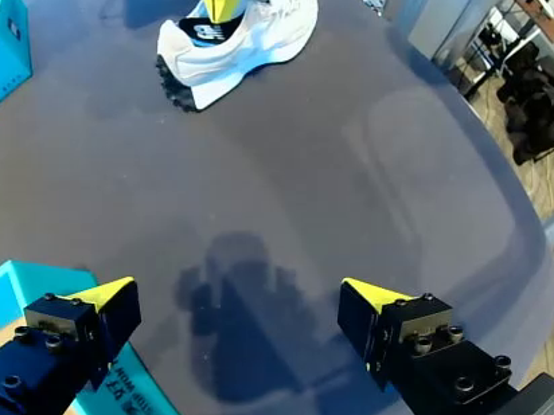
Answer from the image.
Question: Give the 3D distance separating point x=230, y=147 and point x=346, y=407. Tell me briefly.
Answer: Just about 36.4 cm.

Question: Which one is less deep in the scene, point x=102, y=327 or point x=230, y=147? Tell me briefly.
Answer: Pretty sure it's point x=102, y=327.

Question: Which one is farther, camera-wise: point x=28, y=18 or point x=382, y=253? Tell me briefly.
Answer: Point x=28, y=18 is more distant.

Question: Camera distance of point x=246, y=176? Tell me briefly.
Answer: Roughly 33.9 cm from the viewpoint.

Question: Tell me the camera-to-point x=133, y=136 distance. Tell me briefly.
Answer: Roughly 33.7 cm from the viewpoint.

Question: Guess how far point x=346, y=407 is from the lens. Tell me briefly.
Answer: It's roughly 28.2 cm from the lens.

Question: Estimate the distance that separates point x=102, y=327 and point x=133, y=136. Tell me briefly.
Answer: About 33.3 cm apart.

